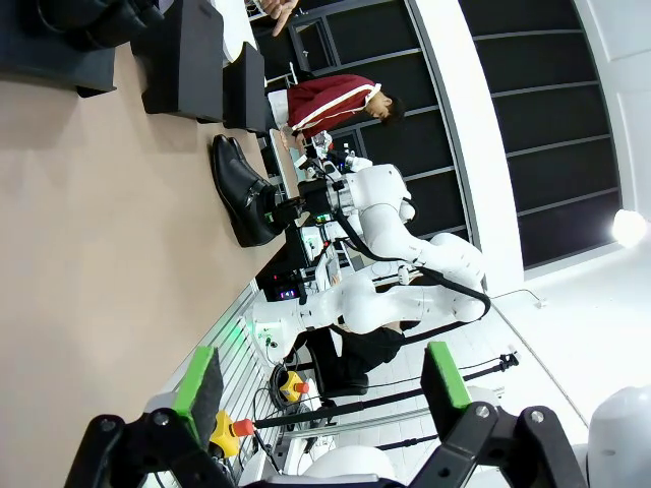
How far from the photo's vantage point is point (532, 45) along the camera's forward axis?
355.4cm

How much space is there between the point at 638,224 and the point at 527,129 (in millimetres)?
1769

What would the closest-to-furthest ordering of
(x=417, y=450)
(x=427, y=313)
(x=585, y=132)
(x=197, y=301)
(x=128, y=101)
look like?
(x=128, y=101), (x=197, y=301), (x=427, y=313), (x=417, y=450), (x=585, y=132)

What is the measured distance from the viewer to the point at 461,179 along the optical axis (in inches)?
169.76

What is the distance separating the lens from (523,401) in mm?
2356

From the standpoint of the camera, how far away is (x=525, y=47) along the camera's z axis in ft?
11.754

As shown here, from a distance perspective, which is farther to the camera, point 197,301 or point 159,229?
point 197,301

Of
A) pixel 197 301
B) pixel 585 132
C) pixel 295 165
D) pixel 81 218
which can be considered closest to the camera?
pixel 81 218

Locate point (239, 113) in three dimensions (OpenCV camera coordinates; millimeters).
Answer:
(-222, -358, 906)

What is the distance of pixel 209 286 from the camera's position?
25.08 inches

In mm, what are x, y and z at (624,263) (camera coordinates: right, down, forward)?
(3683, 171, 3465)

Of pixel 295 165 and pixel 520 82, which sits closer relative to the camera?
pixel 295 165

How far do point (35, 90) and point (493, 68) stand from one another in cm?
464.3

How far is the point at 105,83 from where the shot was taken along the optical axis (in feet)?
1.106

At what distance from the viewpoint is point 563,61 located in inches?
138.47

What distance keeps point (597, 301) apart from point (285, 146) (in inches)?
133.89

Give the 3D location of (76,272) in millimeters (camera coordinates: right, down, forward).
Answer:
(-263, 25, 331)

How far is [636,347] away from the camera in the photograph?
2.206 metres

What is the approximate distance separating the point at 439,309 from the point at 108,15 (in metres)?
0.988

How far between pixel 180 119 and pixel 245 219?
0.260 metres

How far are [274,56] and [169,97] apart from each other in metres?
4.528

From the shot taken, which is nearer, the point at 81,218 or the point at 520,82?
the point at 81,218

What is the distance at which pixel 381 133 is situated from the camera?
447.7 cm
